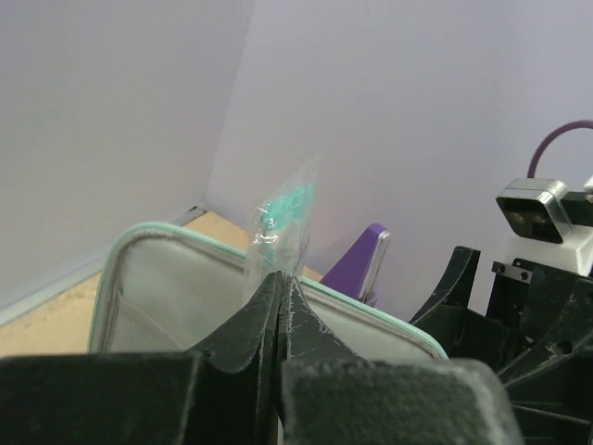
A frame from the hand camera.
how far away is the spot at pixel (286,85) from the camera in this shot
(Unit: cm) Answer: 70.8
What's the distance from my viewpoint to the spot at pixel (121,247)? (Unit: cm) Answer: 23.6
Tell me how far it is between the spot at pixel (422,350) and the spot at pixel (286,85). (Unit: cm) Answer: 60.3
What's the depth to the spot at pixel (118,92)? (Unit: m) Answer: 0.489
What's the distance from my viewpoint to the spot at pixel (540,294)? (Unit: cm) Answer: 24.7
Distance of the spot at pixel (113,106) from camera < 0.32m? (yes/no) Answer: No.
